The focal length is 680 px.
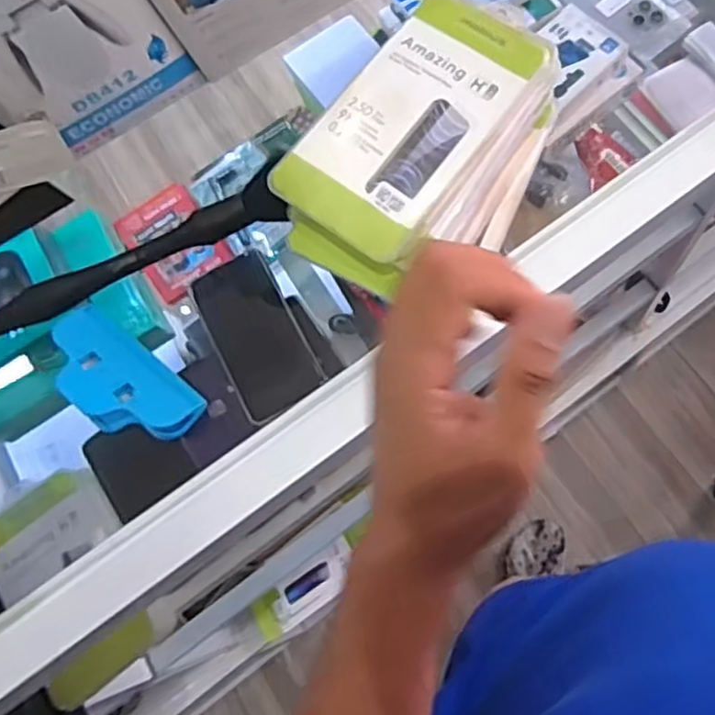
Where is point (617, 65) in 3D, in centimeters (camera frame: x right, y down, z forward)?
(26.4, -30.0, 62.2)

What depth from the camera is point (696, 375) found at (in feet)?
4.30

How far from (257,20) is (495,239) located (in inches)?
8.70

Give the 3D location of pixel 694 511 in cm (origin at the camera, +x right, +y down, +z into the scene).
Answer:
(64.7, 28.7, 126.6)

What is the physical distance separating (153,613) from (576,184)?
52.5cm

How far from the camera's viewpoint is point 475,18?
386mm

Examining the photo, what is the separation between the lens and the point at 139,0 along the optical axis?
15.87 inches

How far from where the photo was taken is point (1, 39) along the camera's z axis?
1.264 ft

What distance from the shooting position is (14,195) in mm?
447

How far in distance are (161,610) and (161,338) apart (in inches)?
9.19

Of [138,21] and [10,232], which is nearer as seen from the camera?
[138,21]

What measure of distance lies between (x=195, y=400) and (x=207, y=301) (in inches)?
11.38

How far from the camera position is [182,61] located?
45.6 cm

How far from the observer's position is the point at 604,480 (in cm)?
131.5

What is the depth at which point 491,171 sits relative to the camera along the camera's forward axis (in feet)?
1.26

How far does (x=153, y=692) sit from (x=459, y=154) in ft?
3.34

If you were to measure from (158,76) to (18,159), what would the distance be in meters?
0.10

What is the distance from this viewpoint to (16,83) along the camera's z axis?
41.4cm

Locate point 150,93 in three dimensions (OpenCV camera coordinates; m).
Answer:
(-0.133, -0.180, 0.469)
